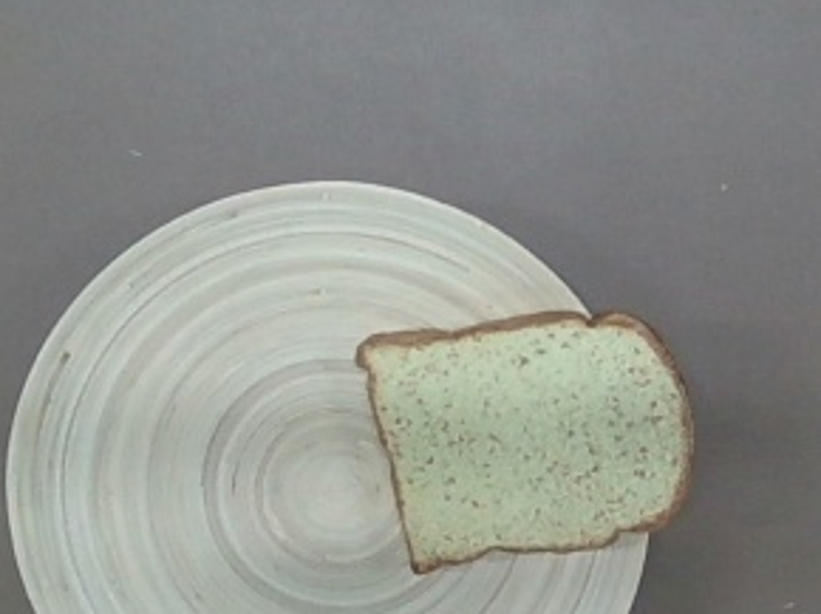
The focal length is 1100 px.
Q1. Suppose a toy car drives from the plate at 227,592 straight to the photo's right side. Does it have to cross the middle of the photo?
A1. yes

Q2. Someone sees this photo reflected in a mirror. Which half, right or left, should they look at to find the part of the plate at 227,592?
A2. right

